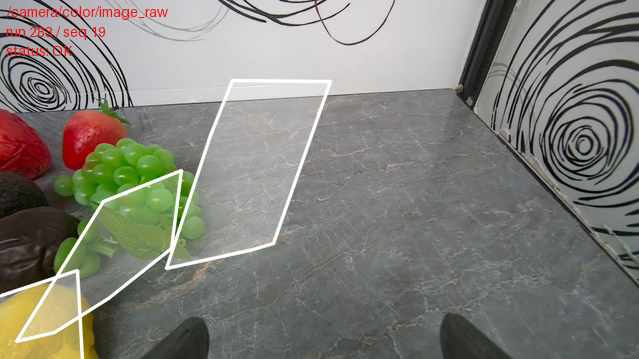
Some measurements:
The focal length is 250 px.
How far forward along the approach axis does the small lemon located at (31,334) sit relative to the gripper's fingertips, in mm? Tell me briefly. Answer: 28 millimetres from the fingertips.
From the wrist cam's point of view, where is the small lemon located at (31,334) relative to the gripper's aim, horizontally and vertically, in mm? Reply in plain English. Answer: 159 millimetres to the left and 44 millimetres down, then it's aligned.
